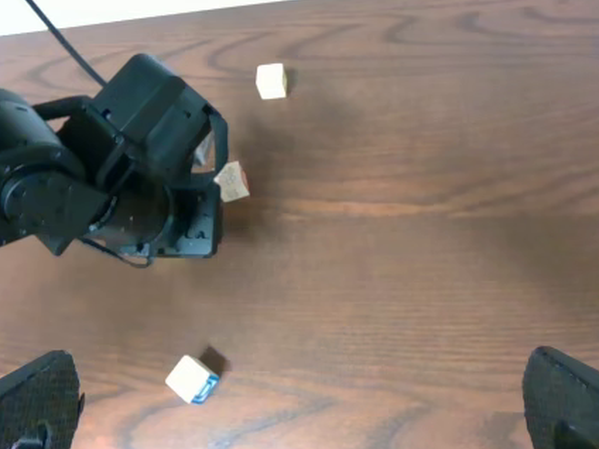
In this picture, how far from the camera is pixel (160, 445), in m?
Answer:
About 0.419 metres.
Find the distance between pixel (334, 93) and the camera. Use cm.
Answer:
About 55.7 centimetres.
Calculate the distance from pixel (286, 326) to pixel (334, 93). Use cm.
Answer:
About 28.7 centimetres.
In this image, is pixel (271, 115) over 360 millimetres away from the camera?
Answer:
Yes.
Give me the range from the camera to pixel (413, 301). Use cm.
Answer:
About 43.3 centimetres.
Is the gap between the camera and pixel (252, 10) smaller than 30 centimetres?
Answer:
No.
